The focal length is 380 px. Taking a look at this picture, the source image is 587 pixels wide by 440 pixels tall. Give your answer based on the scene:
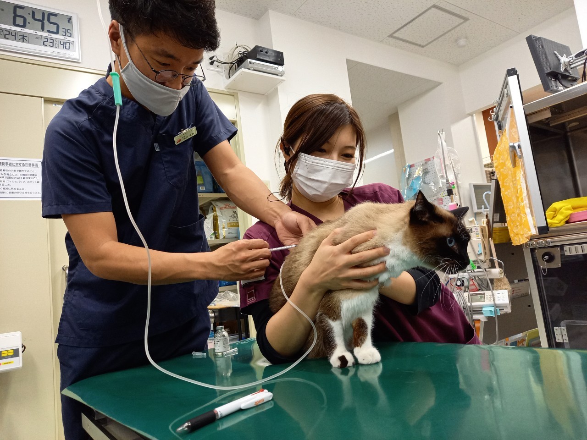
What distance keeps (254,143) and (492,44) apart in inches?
140

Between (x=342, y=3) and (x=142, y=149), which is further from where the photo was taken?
(x=342, y=3)

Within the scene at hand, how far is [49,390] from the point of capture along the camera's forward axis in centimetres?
242

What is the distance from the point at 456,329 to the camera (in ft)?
4.41

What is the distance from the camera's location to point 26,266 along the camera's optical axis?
2479mm

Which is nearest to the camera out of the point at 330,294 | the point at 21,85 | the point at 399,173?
the point at 330,294

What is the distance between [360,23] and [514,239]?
9.86 ft

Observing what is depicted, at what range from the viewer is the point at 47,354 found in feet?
8.07

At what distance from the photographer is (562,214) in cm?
215

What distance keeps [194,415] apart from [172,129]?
96 centimetres

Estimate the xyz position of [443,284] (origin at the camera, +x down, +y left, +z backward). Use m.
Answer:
(0.24, -0.55, -1.39)

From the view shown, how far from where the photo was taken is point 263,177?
3.63 m

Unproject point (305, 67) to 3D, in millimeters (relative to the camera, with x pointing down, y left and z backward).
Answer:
(-1570, -120, -3900)

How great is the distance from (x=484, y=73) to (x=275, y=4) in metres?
3.15

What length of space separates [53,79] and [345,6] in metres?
2.79

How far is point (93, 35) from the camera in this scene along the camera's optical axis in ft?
9.89

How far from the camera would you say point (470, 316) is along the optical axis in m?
2.45

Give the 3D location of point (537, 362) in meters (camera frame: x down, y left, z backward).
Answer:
(0.31, -0.52, -0.81)

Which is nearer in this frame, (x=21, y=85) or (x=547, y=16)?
(x=21, y=85)

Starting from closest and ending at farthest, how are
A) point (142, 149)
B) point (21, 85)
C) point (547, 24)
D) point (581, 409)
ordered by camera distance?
point (581, 409) < point (142, 149) < point (21, 85) < point (547, 24)

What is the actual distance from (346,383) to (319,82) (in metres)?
3.64

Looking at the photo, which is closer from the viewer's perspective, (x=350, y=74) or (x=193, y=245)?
(x=193, y=245)

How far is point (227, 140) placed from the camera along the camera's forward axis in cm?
154
